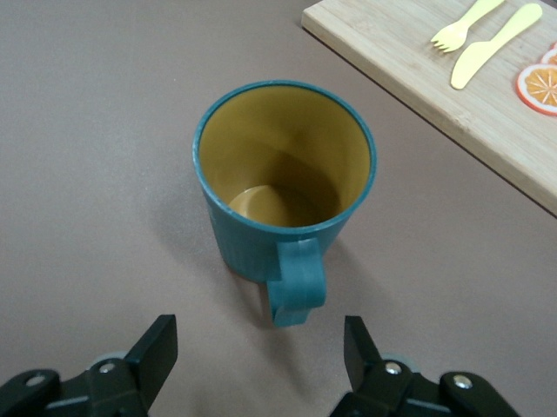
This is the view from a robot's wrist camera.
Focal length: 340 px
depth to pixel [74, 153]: 0.25 metres
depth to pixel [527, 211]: 0.26 metres
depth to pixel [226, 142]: 0.18 metres
